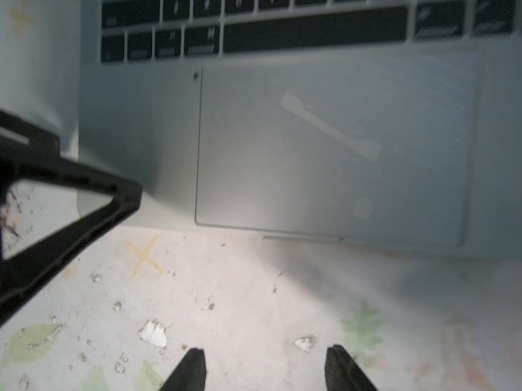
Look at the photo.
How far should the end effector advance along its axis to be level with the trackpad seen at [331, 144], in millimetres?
About 66 millimetres
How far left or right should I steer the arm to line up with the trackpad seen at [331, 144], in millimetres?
37 millimetres right
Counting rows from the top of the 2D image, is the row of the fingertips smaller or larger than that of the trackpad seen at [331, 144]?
Larger
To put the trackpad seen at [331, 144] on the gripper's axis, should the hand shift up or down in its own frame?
Up
